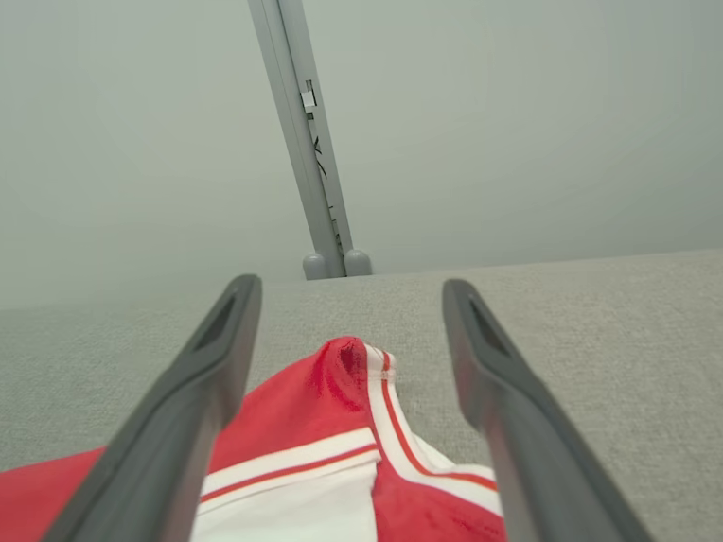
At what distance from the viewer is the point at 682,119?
565 mm

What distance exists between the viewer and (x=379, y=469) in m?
0.218

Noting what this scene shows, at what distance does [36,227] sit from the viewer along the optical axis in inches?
31.97

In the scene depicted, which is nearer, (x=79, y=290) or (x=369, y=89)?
(x=369, y=89)

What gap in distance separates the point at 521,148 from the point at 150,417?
0.626 metres

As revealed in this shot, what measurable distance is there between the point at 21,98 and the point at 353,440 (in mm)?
781

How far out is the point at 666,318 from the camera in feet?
0.953

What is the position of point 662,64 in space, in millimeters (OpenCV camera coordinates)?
(358, -245, 540)

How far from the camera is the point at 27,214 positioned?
2.624 ft

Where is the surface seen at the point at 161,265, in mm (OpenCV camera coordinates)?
(-351, -10, 807)

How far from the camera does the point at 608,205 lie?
2.078 ft

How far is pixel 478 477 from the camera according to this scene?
0.663ft

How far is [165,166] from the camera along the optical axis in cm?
71.0

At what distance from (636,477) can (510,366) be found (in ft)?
0.545

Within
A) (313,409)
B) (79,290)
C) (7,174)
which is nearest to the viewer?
(313,409)

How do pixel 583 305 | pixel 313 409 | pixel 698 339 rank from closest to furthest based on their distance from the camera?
pixel 313 409
pixel 698 339
pixel 583 305

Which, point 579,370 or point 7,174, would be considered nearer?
point 579,370

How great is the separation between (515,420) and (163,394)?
56 mm

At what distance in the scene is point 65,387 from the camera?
13.25 inches

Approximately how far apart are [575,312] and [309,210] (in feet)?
1.556

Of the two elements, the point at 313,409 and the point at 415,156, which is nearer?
the point at 313,409

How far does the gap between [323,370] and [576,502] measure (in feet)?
0.646

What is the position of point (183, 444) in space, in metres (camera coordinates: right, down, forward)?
(-0.027, 0.026, 0.069)
